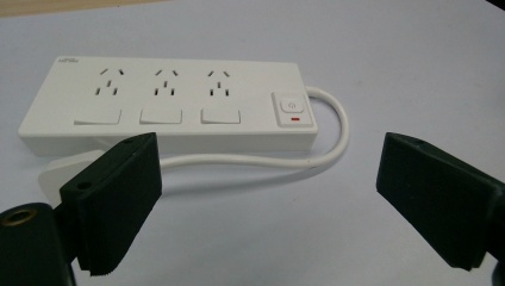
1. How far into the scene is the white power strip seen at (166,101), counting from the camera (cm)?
20.2 cm
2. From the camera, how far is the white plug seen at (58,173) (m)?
0.146 m
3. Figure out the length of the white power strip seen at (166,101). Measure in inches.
8.3 in
